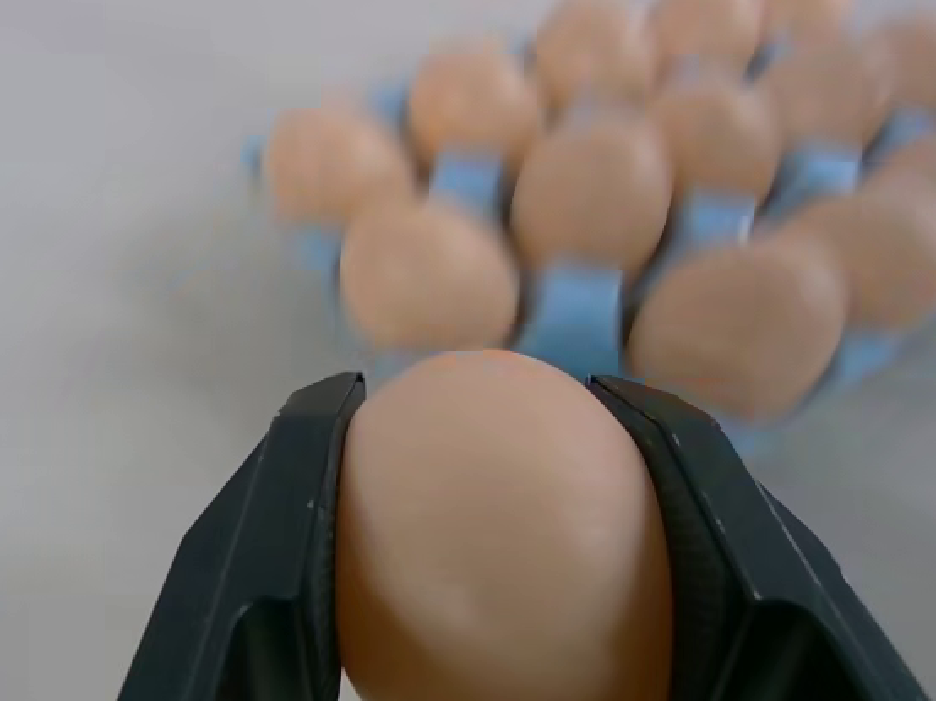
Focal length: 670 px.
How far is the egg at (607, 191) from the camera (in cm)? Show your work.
True span: about 3.7 cm
Edges: (516, 185), (671, 196)
Apparent span = sqrt((671 - 516)^2 + (196 - 185)^2) = 155 px
Distance = focal length * true span / apparent span = 670 * 3.7 / 155 = 16.0 cm
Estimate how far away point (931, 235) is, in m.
0.139
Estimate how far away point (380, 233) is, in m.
0.139
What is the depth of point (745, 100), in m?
0.168
